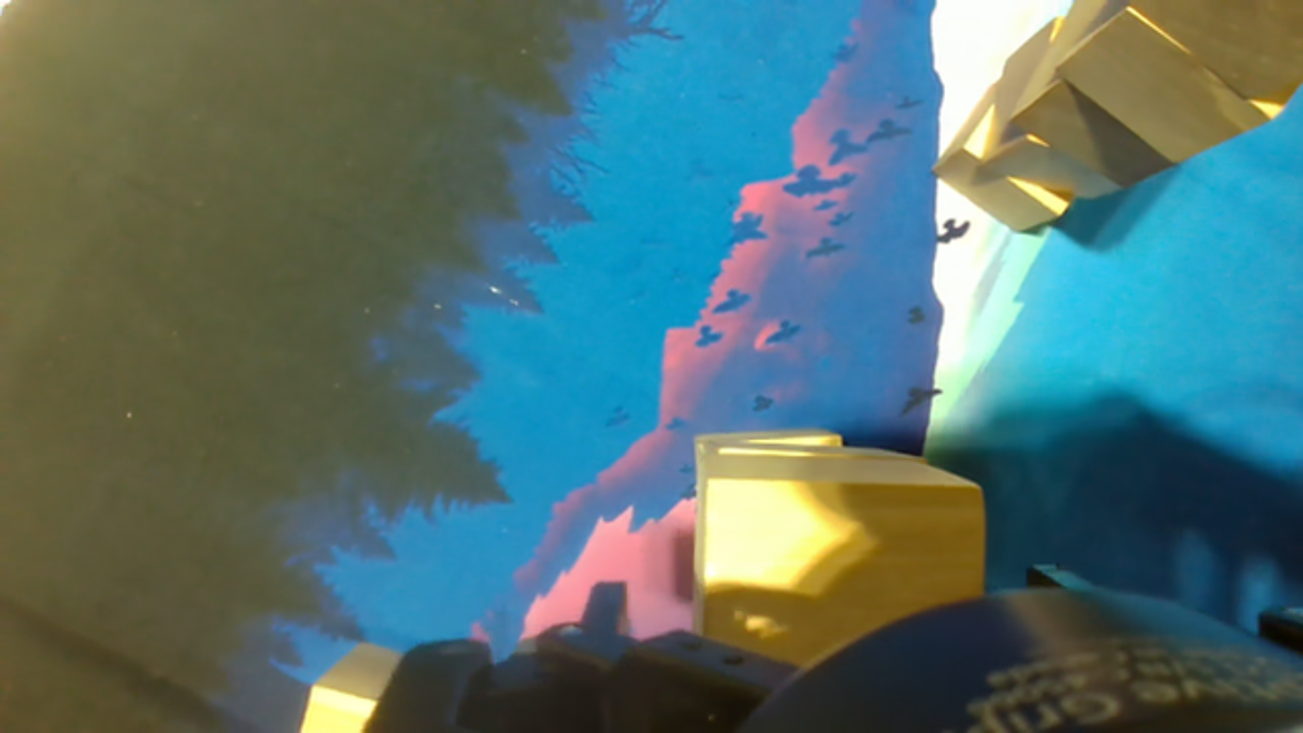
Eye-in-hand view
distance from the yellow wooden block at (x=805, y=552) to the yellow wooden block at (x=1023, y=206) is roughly 26.5 cm
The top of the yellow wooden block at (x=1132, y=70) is 18.6 cm above the table.
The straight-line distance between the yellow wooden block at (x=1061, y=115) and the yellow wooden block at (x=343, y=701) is 34.2 cm.
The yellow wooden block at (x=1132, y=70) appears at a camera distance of 26.0 cm.
